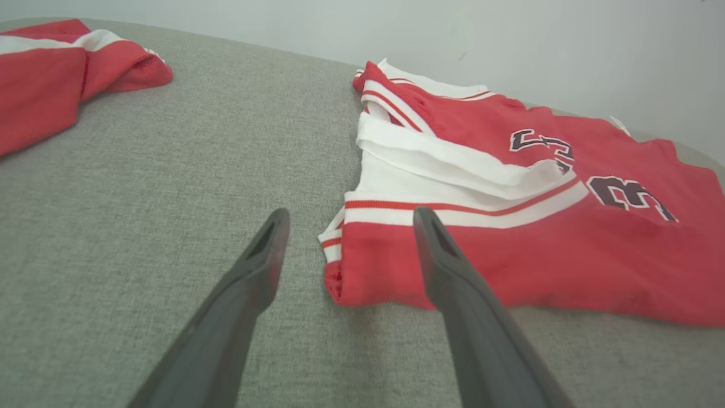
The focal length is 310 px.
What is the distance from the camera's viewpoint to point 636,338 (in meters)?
0.172

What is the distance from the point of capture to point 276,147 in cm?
19.4

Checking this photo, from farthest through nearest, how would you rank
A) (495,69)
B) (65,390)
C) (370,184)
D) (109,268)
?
1. (495,69)
2. (370,184)
3. (109,268)
4. (65,390)

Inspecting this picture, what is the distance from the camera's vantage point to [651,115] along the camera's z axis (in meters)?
0.659

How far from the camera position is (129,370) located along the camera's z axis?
0.101 metres

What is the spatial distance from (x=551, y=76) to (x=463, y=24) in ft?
0.694

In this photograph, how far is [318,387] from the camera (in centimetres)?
11.4

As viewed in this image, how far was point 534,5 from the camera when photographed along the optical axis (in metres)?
0.495

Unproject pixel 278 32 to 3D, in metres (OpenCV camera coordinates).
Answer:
(-0.133, -0.271, 0.476)

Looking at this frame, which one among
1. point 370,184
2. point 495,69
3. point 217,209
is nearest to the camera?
point 217,209

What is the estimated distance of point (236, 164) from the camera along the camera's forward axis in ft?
0.575

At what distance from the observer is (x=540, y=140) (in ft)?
0.878

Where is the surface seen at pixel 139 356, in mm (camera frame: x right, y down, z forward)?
(-82, 56, 104)

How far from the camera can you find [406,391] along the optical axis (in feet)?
0.398

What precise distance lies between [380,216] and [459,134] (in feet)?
0.432

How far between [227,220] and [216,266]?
0.085 ft

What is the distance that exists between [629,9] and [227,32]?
2.193 feet

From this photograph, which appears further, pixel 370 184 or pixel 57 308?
pixel 370 184

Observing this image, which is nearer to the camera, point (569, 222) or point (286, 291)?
point (286, 291)

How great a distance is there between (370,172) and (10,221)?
6.92 inches

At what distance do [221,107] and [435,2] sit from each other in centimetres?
41.9

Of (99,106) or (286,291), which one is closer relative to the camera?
(286,291)

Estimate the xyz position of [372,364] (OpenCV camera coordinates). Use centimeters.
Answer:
(0.4, 6.7, 12.4)
